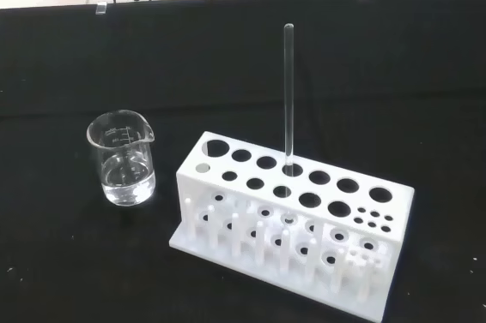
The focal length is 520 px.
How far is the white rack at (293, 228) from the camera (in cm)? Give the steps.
Physical size ~ 22.9 cm
Opposite edges: (179, 196), (398, 256)
Size in the image = sqrt((398 - 179)**2 + (256 - 196)**2) = 227 px
Distance = focal length * physical size / size in the image = 520 * 22.9 / 227 = 52.5 cm
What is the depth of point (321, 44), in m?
0.878
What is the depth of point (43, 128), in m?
0.743
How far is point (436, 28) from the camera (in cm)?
90.0
